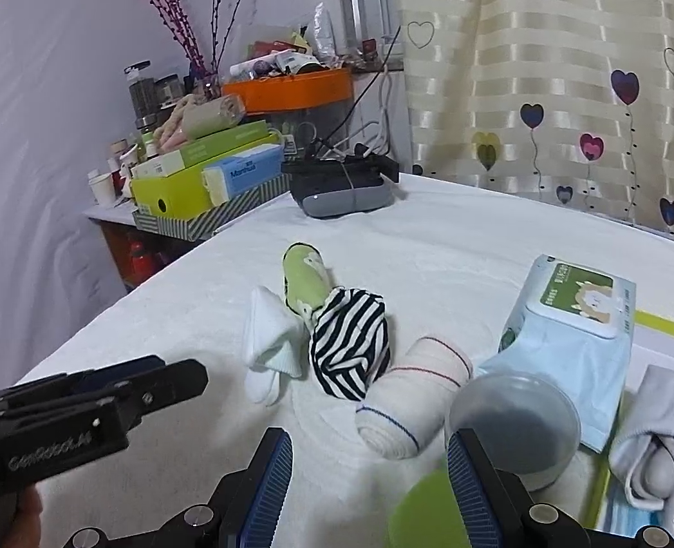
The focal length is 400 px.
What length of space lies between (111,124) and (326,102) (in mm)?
682

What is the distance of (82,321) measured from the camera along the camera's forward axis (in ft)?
3.542

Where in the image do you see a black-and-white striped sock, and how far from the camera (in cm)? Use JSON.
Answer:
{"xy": [349, 344], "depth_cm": 27.3}

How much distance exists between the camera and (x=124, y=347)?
14.42 inches

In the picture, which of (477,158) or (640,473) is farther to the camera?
(477,158)

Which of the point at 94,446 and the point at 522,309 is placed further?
the point at 522,309

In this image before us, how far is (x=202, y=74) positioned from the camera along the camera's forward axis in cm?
100.5

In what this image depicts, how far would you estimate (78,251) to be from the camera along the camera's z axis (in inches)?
40.59

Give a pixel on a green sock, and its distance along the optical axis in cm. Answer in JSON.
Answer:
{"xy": [304, 280], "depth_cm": 32.3}

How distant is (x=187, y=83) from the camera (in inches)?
45.60

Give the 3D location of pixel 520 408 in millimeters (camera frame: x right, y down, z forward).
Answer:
(91, 64, 173)

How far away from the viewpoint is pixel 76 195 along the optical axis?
3.238ft

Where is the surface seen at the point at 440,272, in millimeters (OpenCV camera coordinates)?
(105, -3, 397)

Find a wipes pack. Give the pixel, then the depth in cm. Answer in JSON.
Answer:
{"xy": [569, 318], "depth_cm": 20.7}

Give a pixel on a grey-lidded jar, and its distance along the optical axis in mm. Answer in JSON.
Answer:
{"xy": [514, 421], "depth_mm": 168}

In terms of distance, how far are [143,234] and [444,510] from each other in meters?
1.153

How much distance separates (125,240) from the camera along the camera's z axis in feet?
3.590

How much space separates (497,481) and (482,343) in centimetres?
23.2

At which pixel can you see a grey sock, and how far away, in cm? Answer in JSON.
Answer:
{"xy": [665, 428], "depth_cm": 12.4}

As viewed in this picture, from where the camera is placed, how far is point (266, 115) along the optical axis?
0.851 metres

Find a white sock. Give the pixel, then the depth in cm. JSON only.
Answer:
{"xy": [268, 344], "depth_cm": 26.3}

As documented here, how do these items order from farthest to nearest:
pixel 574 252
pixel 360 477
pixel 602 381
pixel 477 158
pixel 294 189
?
1. pixel 477 158
2. pixel 294 189
3. pixel 574 252
4. pixel 360 477
5. pixel 602 381

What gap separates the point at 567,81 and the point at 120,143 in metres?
1.142
